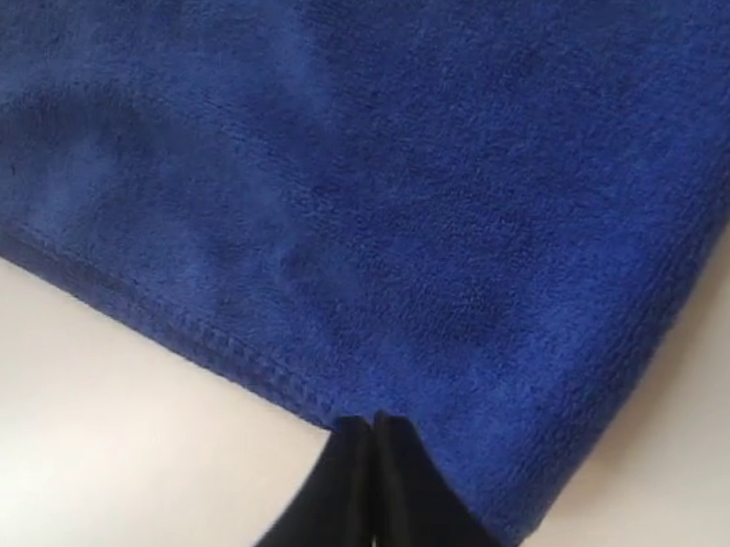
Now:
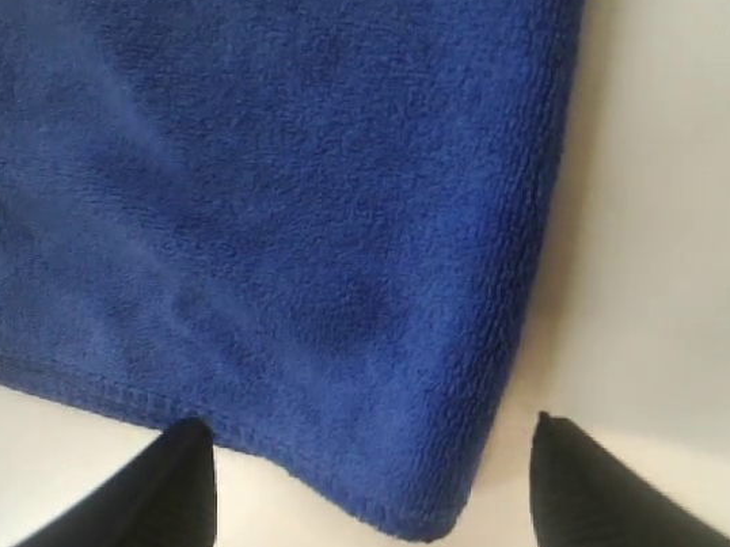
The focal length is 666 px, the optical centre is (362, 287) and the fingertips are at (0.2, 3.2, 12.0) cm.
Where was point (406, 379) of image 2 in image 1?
[513, 392]
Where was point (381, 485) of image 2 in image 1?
[471, 485]
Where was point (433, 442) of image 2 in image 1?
[535, 458]
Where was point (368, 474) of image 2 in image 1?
[457, 472]
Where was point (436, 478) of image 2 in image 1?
[527, 493]
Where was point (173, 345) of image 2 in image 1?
[269, 299]
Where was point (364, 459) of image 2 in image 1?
[454, 457]
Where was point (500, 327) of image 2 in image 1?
[628, 367]
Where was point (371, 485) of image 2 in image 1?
[458, 483]
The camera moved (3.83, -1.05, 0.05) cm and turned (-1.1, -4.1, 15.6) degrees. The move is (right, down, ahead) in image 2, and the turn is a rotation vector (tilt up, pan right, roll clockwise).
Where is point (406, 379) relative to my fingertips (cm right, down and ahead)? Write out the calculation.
Same point in image 1: (513, 392)
Lens distortion: small
Without the rotation = (513, 392) rotated by (1.1, 4.1, -15.6) degrees = (585, 329)
Shift in x = 585 - 406 = 179 px
Pixels from centre = 585 - 362 = 223 px
Depth = (focal length · move right - pixels from centre · move ahead) / shift = (666 · 3.83 - 223 · 0.05) / 179 = (2550.78 - 11.15) / 179 = 2539.63 / 179 = 14.2 cm
Right of the camera = (x - centre x) · depth / focal length = (406 - 362) · 14.2 / 666 = 0.9 cm
Down from the camera = (y - centre y) · depth / focal length = (379 - 287) · 14.2 / 666 = 2.0 cm
From the fingertips = (right, down, depth) - fingertips = (0.9, 2.0, 14.2) - (0.2, 3.2, 12.0) = (0.7, -1.2, 2.2) cm
Between the fingers? no
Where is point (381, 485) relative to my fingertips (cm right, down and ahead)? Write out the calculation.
Same point in image 1: (471, 485)
Lens distortion: small
Without the rotation = (471, 485) rotated by (1.1, 4.1, -15.6) degrees = (568, 431)
Shift in x = 568 - 381 = 187 px
Pixels from centre = 568 - 362 = 206 px
Depth = (focal length · move right - pixels from centre · move ahead) / shift = (666 · 3.83 - 206 · 0.05) / 187 = (2550.78 - 10.3) / 187 = 2540.48 / 187 = 13.6 cm
Right of the camera = (x - centre x) · depth / focal length = (381 - 362) · 13.6 / 666 = 0.4 cm
Down from the camera = (y - centre y) · depth / focal length = (485 - 287) · 13.6 / 666 = 4.0 cm
From the fingertips = (right, down, depth) - fingertips = (0.4, 4.0, 13.6) - (0.2, 3.2, 12.0) = (0.2, 0.8, 1.6) cm
Between the fingers? maybe
